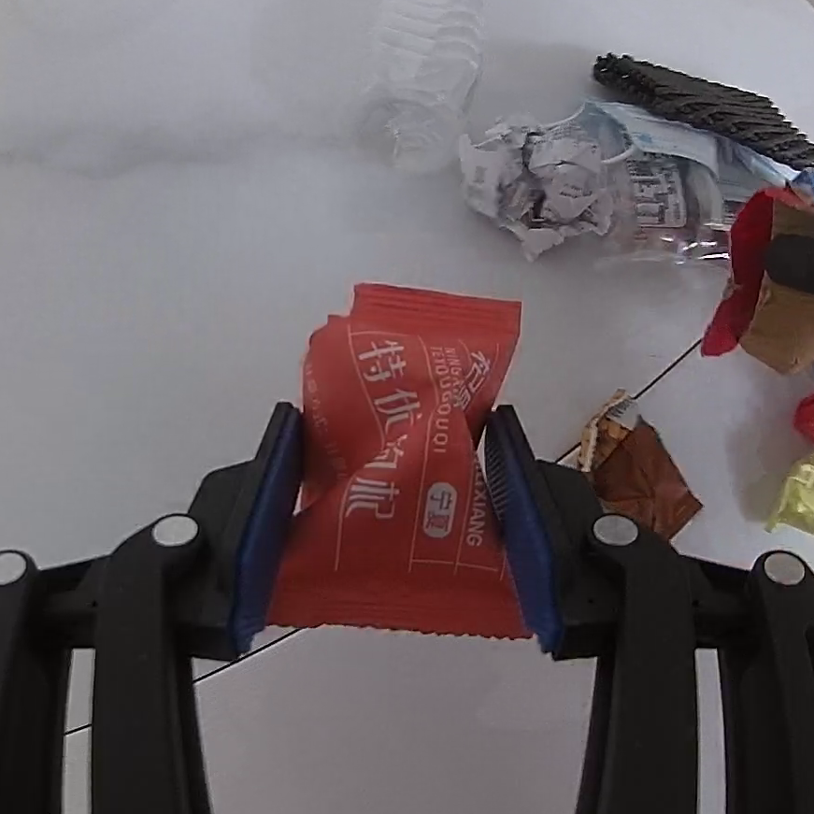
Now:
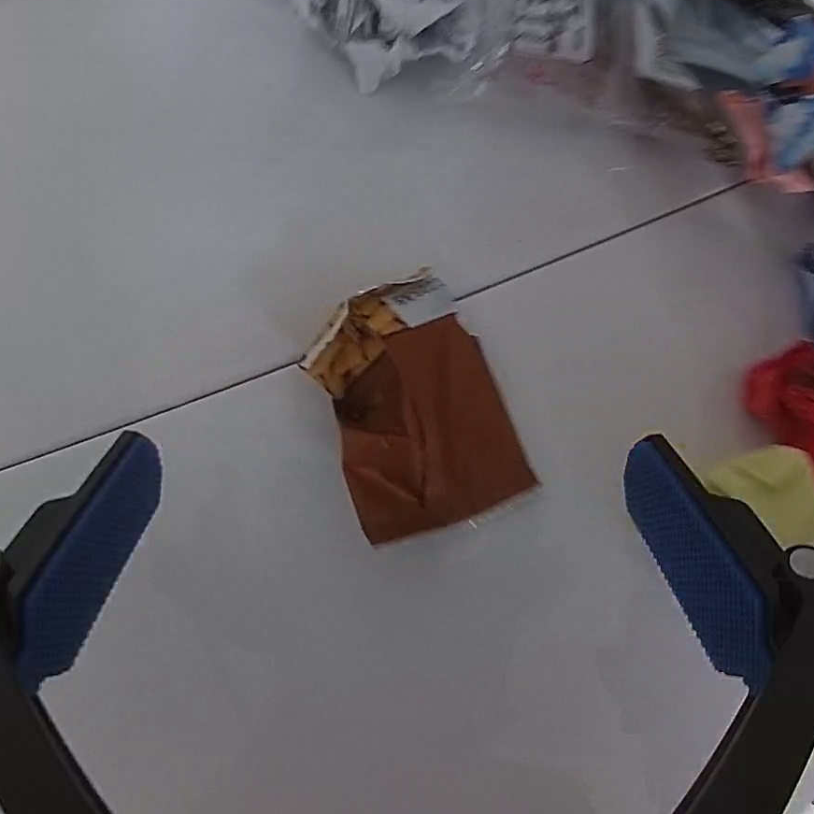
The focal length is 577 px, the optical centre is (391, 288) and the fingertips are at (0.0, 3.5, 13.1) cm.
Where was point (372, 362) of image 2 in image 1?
[606, 458]
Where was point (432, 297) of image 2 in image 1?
[631, 410]
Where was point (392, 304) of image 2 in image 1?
[613, 418]
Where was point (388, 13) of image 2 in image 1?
[553, 205]
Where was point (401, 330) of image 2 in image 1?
[627, 434]
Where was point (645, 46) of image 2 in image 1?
[715, 206]
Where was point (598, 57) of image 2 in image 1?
[688, 221]
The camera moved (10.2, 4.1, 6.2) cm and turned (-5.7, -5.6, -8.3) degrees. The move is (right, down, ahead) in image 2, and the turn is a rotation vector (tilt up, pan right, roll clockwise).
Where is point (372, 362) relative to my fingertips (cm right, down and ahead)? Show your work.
Match in image 1: (606, 458)
Lens distortion: too large to triangulate
Depth: about 13.9 cm
Right of the camera = (x - centre x) * depth / focal length = (372 - 391) * 13.9 / 577 = -0.5 cm
Down from the camera = (y - centre y) * depth / focal length = (362 - 288) * 13.9 / 577 = 1.8 cm
From the fingertips = (right, down, depth) - fingertips = (-0.5, 1.8, 13.9) - (0.0, 3.5, 13.1) = (-0.5, -1.7, 0.8) cm
Is that point where the fingertips would close? maybe
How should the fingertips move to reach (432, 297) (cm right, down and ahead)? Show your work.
Match in image 1: (631, 410)
Lens distortion: too large to triangulate
Depth: about 15.4 cm
Right of the camera = (x - centre x) * depth / focal length = (432 - 391) * 15.4 / 577 = 1.1 cm
Down from the camera = (y - centre y) * depth / focal length = (297 - 288) * 15.4 / 577 = 0.2 cm
From the fingertips = (right, down, depth) - fingertips = (1.1, 0.2, 15.4) - (0.0, 3.5, 13.1) = (1.1, -3.3, 2.3) cm
Is that point where the fingertips would close? no
